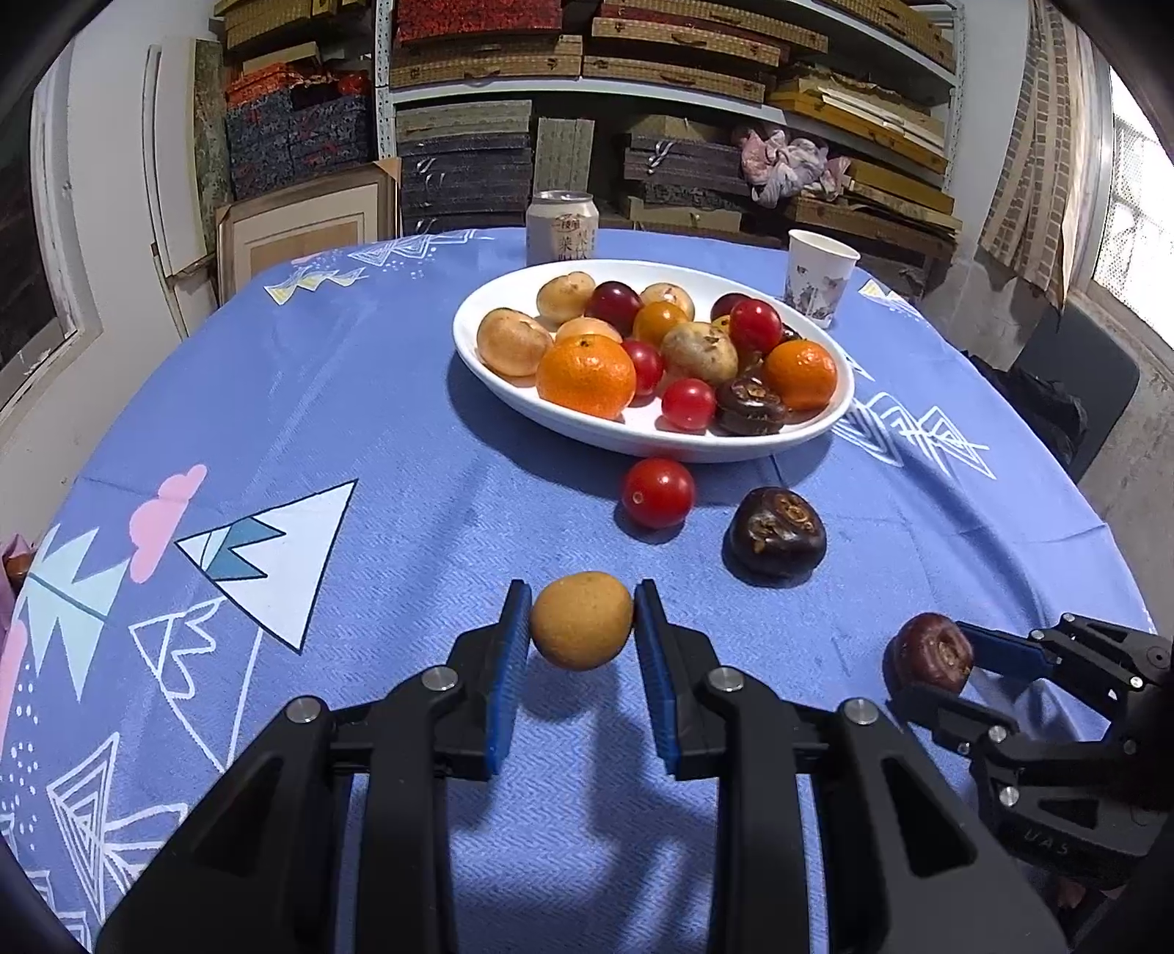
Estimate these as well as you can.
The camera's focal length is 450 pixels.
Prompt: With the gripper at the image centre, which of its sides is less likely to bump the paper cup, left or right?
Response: Left

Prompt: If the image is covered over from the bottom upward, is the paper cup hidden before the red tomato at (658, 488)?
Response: No

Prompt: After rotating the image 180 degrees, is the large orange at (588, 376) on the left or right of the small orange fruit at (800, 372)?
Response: Right

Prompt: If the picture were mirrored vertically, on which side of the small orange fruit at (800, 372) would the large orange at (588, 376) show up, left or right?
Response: Left

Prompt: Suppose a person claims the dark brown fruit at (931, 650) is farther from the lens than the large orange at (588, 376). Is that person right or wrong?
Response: Wrong

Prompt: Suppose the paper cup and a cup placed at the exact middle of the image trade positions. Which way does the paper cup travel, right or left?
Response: Left

